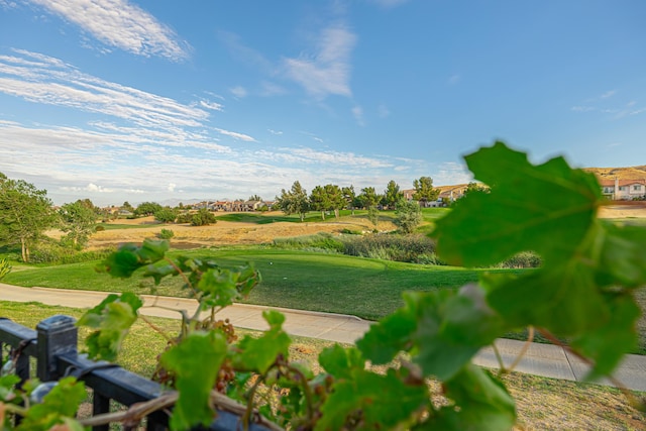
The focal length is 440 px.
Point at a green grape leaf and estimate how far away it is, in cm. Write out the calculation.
Location: (518, 211)
Edges: (433, 233), (599, 189)
Size in pixels = sqrt((599 - 433)^2 + (233 - 189)^2) = 172 px
Actual size: about 9.5 cm
Depth = focal length * actual size / size in pixels = 440 * 9.5 / 172 = 24.3 cm
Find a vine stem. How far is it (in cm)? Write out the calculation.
Location: (591, 363)
Edges: (539, 328), (640, 403)
Size in pixels = sqrt((640 - 539)^2 + (403 - 328)^2) = 126 px
Actual size: about 7.2 cm
Depth = focal length * actual size / size in pixels = 440 * 7.2 / 126 = 25.1 cm
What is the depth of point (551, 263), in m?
0.242
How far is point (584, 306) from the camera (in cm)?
24.2
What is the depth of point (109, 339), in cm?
28.9
